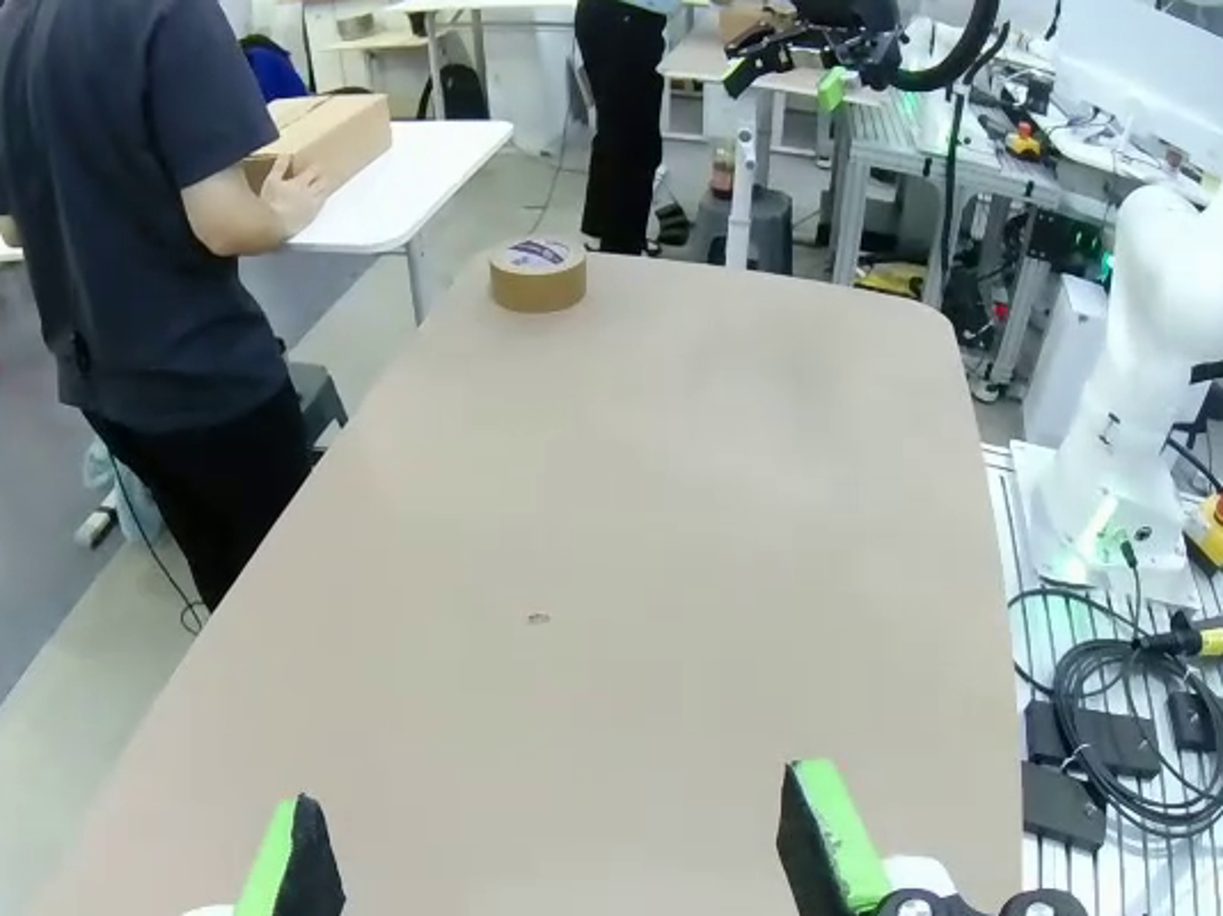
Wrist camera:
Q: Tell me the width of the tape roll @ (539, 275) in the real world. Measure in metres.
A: about 0.107 m
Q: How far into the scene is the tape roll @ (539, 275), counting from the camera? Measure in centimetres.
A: about 86.2 cm
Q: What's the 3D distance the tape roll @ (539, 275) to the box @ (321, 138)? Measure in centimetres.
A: about 59.6 cm
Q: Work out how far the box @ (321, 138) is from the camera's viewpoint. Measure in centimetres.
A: about 119.8 cm
